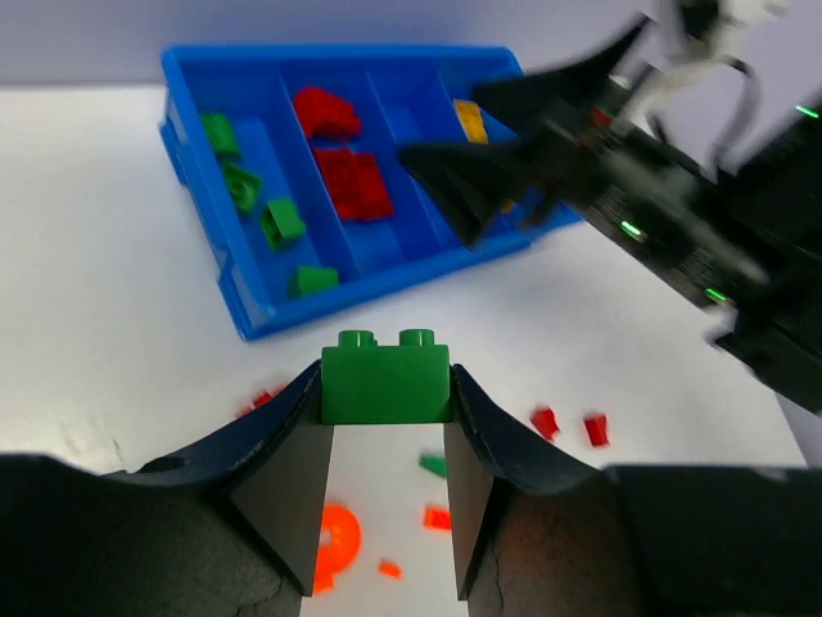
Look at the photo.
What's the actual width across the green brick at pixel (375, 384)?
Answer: 19 mm.
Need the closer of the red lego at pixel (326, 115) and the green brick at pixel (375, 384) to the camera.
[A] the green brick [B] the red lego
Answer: A
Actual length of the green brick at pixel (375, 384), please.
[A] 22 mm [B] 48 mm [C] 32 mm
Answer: C
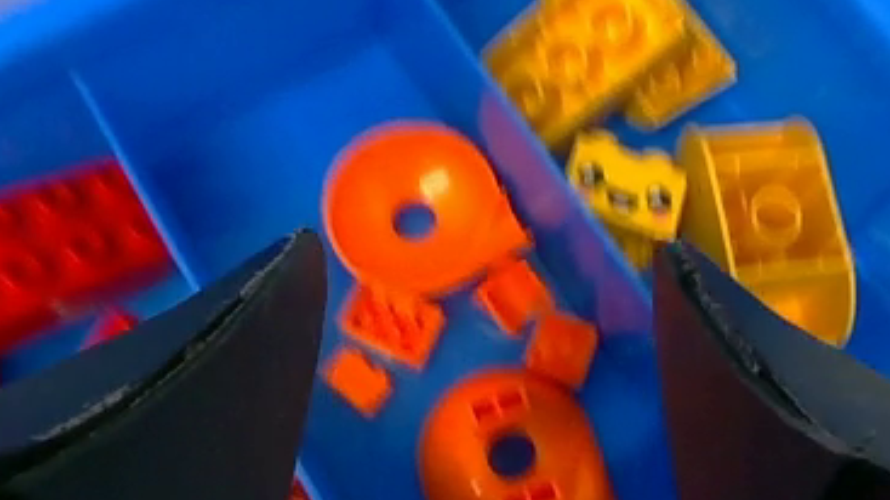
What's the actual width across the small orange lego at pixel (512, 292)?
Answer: 17 mm.
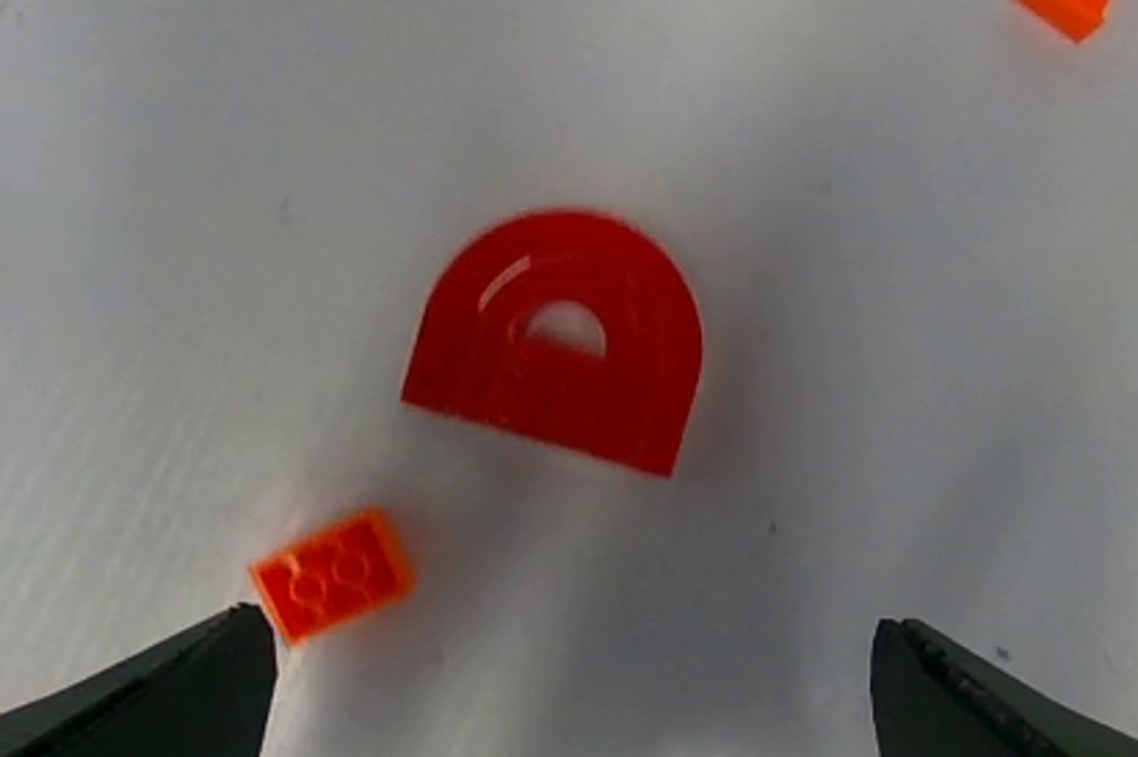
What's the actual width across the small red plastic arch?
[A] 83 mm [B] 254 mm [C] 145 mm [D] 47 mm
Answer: D
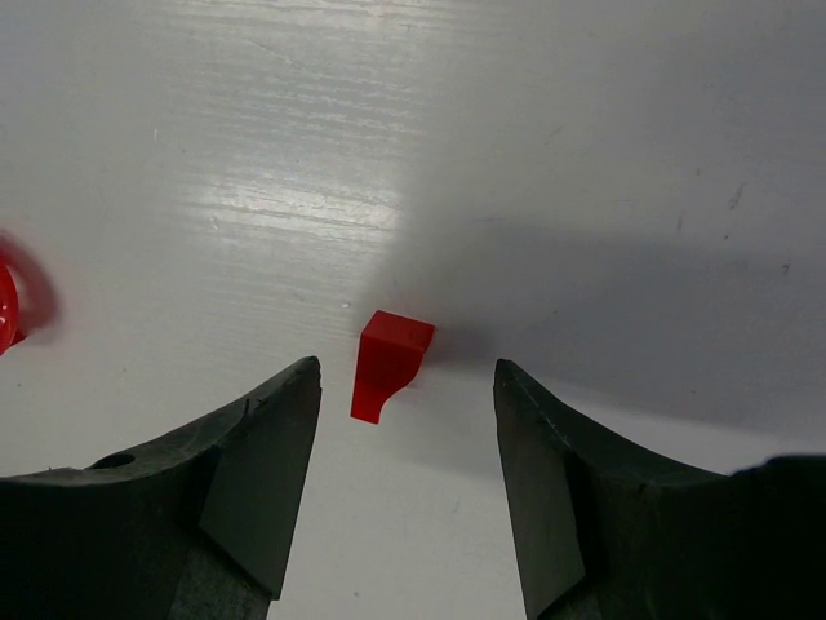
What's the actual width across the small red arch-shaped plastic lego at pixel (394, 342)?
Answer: 17 mm.
